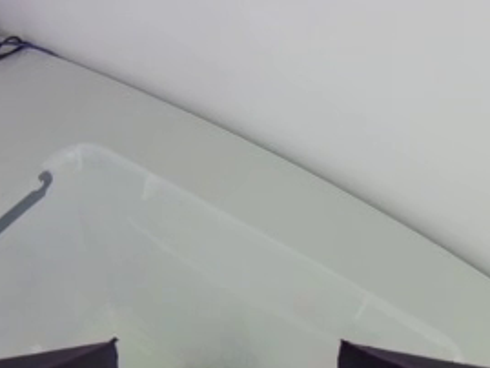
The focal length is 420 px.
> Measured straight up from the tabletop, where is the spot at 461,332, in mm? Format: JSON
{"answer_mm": 0}
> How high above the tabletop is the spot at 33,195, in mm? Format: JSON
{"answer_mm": 163}
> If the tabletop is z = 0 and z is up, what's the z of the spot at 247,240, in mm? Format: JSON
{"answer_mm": 171}
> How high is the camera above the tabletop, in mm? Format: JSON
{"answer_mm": 352}
